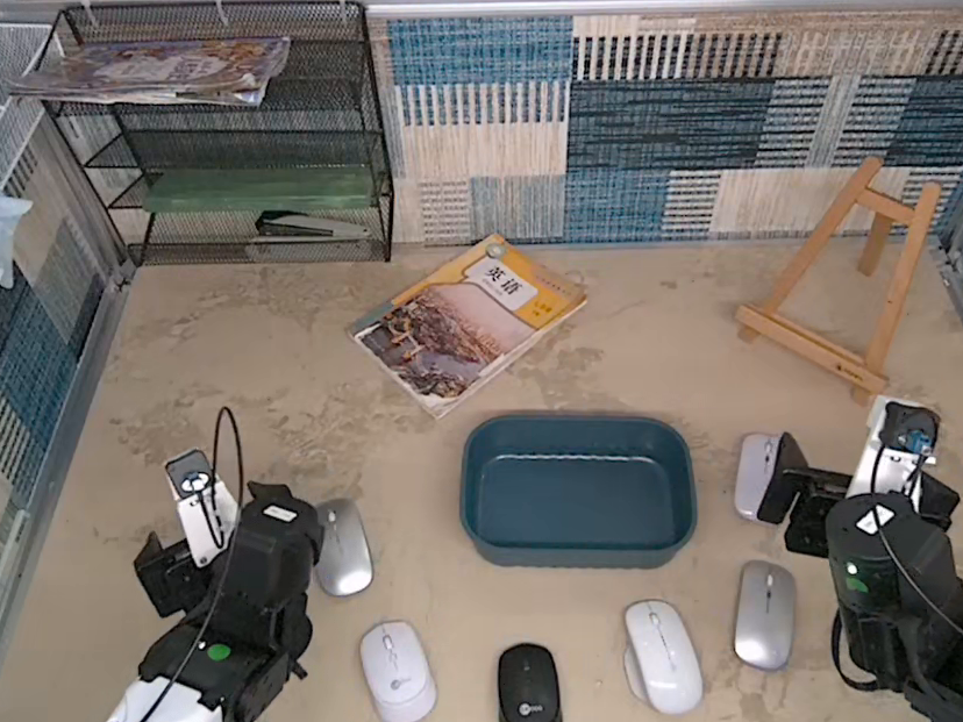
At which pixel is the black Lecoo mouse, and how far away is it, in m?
(528, 709), 0.817 m
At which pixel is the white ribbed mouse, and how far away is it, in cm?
(392, 655), 85.7 cm
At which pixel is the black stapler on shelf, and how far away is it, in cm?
(272, 222), 111.5 cm
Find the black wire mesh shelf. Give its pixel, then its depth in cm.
(298, 173), 113.8 cm
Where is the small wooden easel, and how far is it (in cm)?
(791, 337), 106.5 cm
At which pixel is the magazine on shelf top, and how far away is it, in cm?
(223, 69), 89.2 cm
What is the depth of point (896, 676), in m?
0.58
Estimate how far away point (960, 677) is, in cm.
53.6
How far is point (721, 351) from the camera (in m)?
1.12
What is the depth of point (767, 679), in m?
0.86
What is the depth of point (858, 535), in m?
0.56
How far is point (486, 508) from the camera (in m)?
0.97
